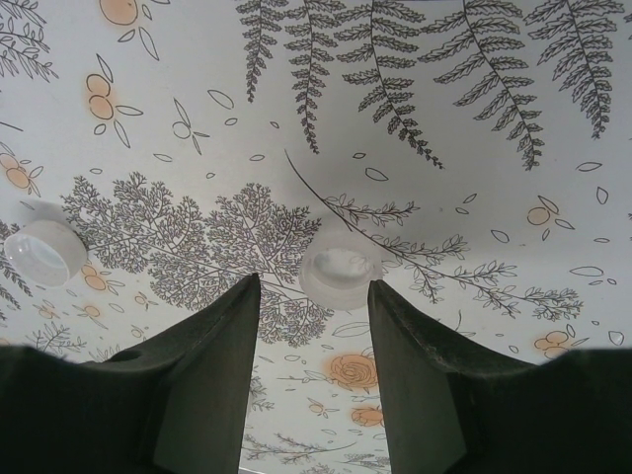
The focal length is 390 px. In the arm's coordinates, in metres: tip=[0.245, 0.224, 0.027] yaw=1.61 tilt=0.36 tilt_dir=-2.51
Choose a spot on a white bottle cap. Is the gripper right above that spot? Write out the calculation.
White bottle cap: pixel (341, 264)
Where the gripper would land: (322, 260)
Offset right in the image ≈ 0.008 m
Offset up in the image ≈ 0.000 m
Image right, in the arm's axes = (cos(yaw), sin(yaw)) = (cos(1.61), sin(1.61)) = (-0.039, 0.999)
Image up, in the arm's axes = (-sin(yaw), cos(yaw)) = (-0.999, -0.039)
Move = offset right × image right + offset up × image up = 0.008 × (-0.039, 0.999) + 0.000 × (-0.999, -0.039) = (0.000, 0.008) m
New position = tip + move = (0.245, 0.224) + (0.000, 0.008) = (0.245, 0.232) m
Length of the move = √(0.000² + 0.008²) = 0.008 m
Lined up (within 0.02 m)? 0.008 < 0.02, so yes
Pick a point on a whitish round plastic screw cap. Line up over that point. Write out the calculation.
Whitish round plastic screw cap: pixel (44, 251)
Where the gripper would land: (322, 260)
Offset right in the image ≈ -0.132 m
Offset up in the image ≈ -0.008 m (as if seen from straight overhead; perspective puts the point's pixel above the landing spot)
Image right, in the arm's axes = (cos(yaw), sin(yaw)) = (cos(1.61), sin(1.61)) = (-0.039, 0.999)
Image up, in the arm's axes = (-sin(yaw), cos(yaw)) = (-0.999, -0.039)
Move = offset right × image right + offset up × image up = -0.132 × (-0.039, 0.999) + (-0.008) × (-0.999, -0.039) = (0.013, -0.132) m
New position = tip + move = (0.245, 0.224) + (0.013, -0.132) = (0.258, 0.092) m
Length of the move = √(0.013² + (-0.132)²) = 0.133 m
Lined up before moving (within 0.02 m)? 0.133 ≥ 0.02, so no
